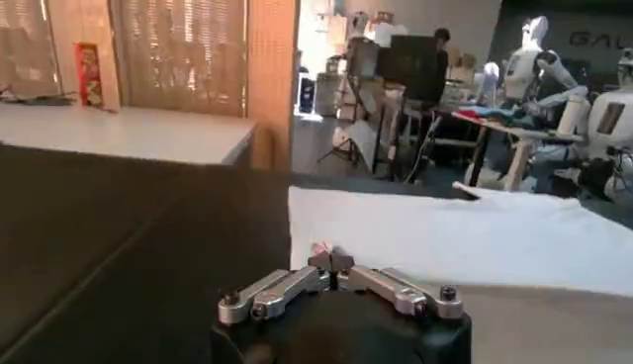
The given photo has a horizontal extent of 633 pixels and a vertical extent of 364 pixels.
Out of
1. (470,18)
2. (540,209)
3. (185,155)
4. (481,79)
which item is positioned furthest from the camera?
(470,18)

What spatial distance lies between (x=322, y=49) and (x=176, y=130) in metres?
6.596

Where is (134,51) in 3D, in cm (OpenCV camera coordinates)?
(-72.3, -53.0, 128.1)

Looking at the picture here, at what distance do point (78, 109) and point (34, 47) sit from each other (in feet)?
1.455

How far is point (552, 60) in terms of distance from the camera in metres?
2.465

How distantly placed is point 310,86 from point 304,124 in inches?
53.94

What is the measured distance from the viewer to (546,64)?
2479mm

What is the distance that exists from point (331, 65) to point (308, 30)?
3.422 feet

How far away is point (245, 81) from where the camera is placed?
1.380 metres

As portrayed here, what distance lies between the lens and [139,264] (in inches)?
13.96

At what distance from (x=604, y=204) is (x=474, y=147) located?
3.557 m

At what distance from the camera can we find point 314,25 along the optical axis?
677.9 cm

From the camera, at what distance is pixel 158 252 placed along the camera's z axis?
1.244 ft

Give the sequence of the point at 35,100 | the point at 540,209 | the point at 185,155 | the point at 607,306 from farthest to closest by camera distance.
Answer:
the point at 35,100 > the point at 185,155 > the point at 540,209 > the point at 607,306

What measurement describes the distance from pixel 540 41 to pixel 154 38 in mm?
2806

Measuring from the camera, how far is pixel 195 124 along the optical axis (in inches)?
41.41

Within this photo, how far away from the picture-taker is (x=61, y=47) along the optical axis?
127.9 centimetres

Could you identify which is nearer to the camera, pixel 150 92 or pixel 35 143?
pixel 35 143

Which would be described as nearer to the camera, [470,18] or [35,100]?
[35,100]

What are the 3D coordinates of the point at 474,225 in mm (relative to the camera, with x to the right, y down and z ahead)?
(259, 64, 535)

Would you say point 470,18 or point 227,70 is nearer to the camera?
point 227,70

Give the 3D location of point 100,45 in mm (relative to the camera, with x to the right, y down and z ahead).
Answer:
(-843, -548, 1260)

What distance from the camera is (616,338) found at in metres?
0.323
